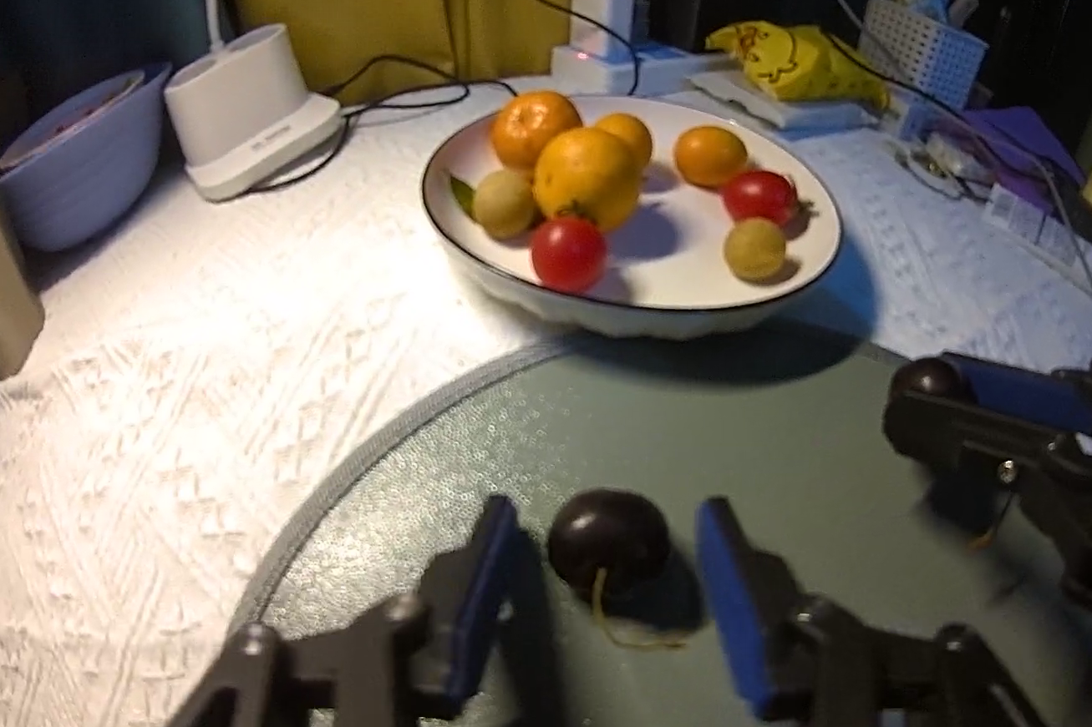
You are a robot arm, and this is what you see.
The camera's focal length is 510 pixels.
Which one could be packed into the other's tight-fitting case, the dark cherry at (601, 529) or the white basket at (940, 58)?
The dark cherry.
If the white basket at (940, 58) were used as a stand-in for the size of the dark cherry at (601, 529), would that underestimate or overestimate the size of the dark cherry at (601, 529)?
Overestimate.
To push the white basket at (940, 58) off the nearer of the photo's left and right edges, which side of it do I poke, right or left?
Left.
